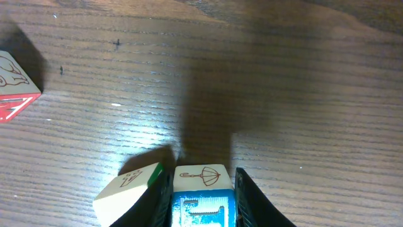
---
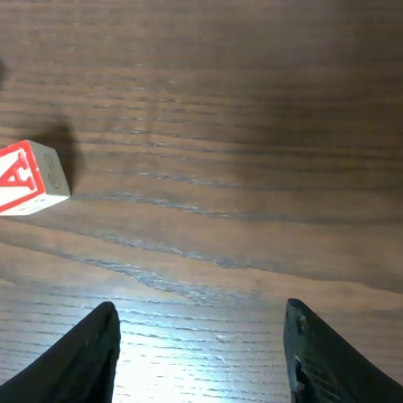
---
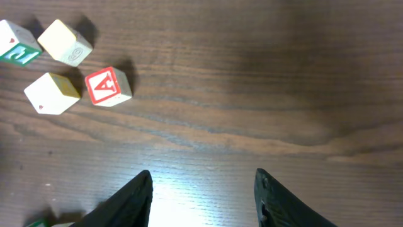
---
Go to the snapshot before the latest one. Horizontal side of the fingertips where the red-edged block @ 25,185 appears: left
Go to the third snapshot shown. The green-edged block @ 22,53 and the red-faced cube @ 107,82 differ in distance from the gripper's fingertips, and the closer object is the red-faced cube.
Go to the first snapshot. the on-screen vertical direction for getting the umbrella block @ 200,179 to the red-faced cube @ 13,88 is up
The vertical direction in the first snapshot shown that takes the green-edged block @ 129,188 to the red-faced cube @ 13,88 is up.
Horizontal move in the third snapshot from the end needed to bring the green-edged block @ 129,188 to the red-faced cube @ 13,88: left.
